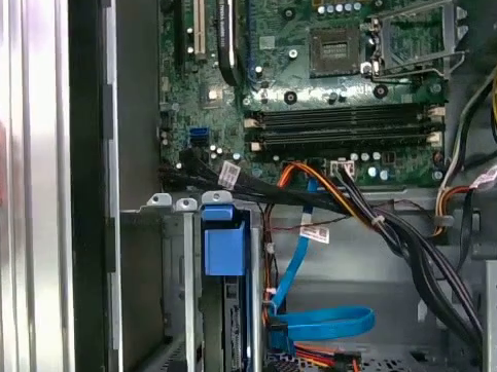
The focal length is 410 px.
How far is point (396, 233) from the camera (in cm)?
29.1
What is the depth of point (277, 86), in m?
0.36
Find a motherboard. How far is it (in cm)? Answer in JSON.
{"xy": [321, 69], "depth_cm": 35.5}
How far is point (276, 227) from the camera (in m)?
0.38
